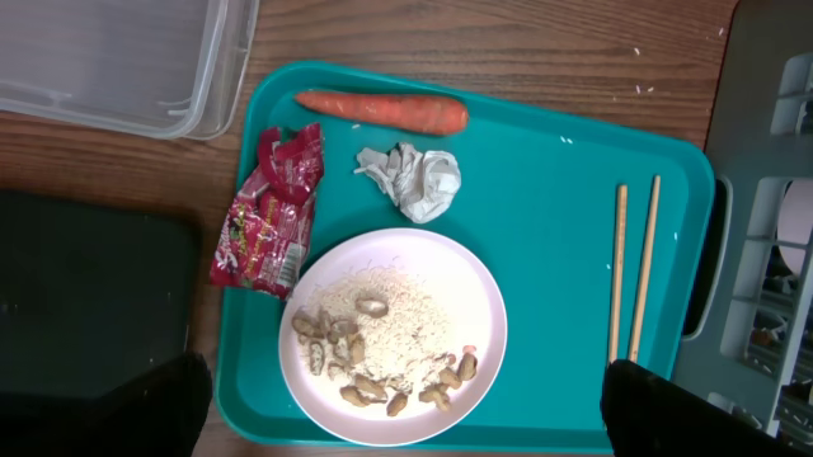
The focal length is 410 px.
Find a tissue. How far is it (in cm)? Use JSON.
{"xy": [413, 178], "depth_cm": 30.5}
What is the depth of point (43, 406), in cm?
30.4
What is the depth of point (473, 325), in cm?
35.9
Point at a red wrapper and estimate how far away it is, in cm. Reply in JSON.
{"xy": [266, 208], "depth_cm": 29.9}
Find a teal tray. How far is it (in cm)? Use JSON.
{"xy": [558, 191], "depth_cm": 36.3}
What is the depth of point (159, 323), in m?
0.308
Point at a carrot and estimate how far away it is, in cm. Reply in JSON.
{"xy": [380, 111], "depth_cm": 30.4}
